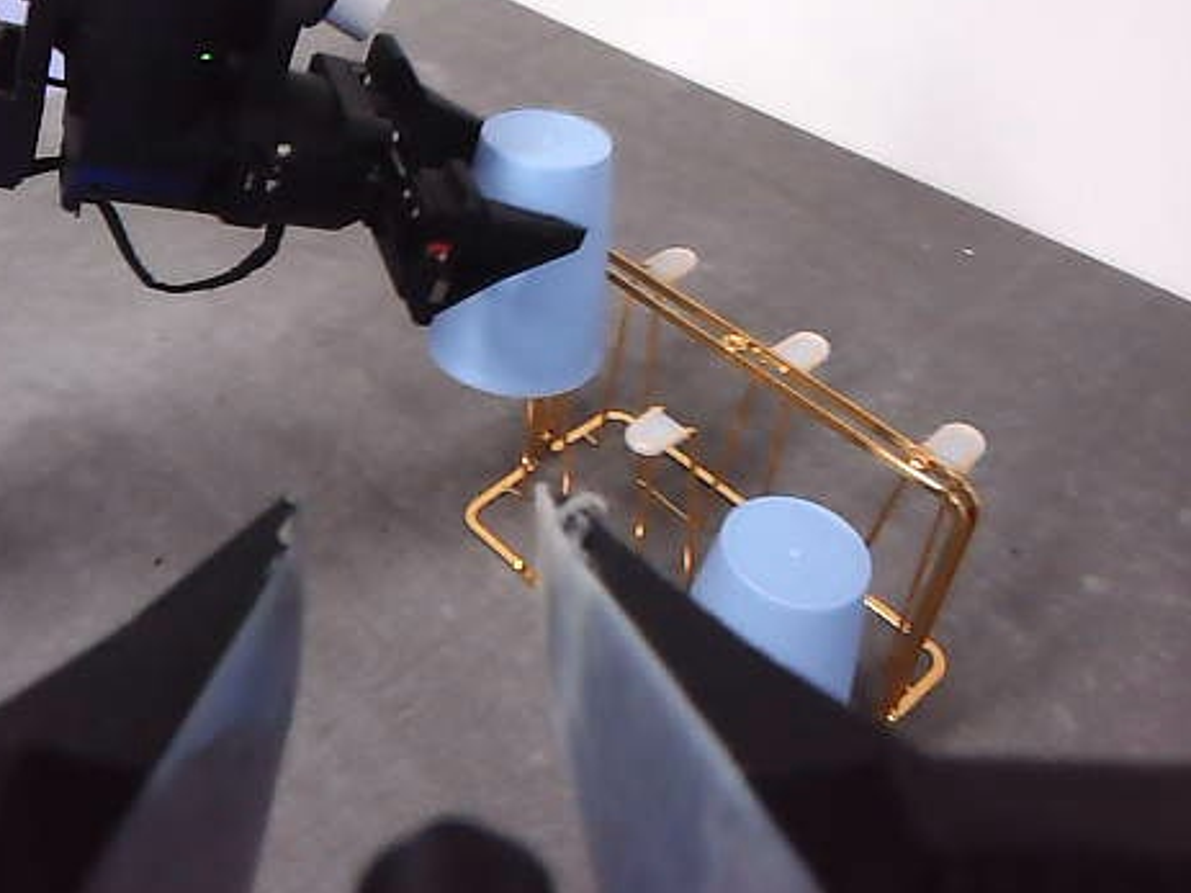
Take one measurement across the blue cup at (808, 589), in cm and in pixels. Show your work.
Actual size ≈ 6.1 cm
Edge pixels: (719, 533), (863, 623)
Size in pixels = √((863 - 719)² + (623 - 533)²) = 170 px
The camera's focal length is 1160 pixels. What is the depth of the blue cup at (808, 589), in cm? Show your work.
Distance from the camera = focal length × actual size / size in pixels = 1160 × 6.1 / 170 = 41.6 cm
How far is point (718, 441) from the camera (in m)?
0.682
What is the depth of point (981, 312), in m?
0.768
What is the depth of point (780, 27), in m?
0.920
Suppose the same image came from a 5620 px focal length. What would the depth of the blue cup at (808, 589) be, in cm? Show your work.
Distance from the camera = focal length × actual size / size in pixels = 5620 × 6.1 / 170 = 201.7 cm
